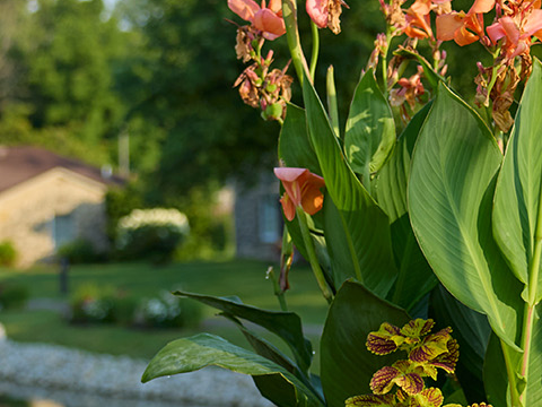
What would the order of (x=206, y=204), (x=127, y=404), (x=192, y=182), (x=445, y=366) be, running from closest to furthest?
1. (x=445, y=366)
2. (x=127, y=404)
3. (x=192, y=182)
4. (x=206, y=204)

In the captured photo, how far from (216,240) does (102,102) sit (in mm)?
11237

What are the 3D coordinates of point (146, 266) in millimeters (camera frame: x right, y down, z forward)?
(-2710, 1352, 26404)

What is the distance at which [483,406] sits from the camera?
175 centimetres

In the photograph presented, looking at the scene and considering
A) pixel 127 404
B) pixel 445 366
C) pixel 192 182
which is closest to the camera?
pixel 445 366

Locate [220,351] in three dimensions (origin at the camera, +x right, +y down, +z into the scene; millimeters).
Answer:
(-78, 224, 1864)

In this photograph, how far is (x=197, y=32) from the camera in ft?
54.0

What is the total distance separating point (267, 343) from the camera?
207 cm

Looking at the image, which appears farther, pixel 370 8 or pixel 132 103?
pixel 132 103

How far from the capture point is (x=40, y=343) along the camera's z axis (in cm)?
1489

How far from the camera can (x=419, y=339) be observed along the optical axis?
1.76 meters

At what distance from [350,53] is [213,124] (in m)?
2.23

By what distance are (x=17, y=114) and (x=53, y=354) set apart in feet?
87.4

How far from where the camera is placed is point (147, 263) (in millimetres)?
27121

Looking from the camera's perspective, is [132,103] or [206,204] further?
[206,204]

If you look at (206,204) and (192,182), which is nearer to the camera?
(192,182)

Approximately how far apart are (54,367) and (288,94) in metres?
11.6

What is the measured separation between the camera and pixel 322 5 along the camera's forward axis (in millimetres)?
1921

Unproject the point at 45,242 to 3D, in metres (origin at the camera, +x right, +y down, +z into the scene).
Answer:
(-5.48, 0.94, 29.55)

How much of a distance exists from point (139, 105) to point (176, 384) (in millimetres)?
7984

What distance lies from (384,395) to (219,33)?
49.5 feet

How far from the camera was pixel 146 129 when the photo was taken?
3615cm

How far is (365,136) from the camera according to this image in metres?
2.07
